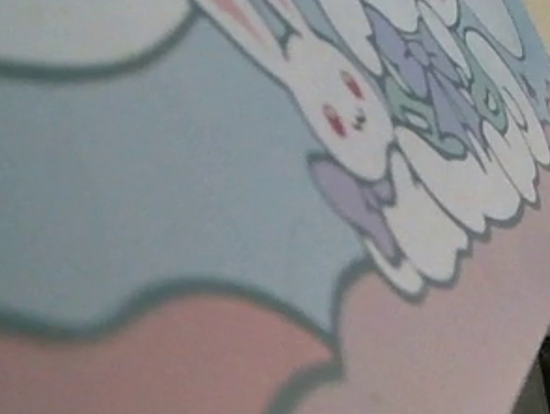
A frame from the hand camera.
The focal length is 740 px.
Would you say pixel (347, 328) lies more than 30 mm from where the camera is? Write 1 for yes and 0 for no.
1
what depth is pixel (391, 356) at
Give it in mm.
The camera is 65 mm from pixel (391, 356).
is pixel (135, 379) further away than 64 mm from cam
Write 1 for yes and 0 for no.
0
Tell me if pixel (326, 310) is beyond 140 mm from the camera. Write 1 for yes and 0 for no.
0
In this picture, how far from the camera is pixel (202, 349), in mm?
Around 51 mm.
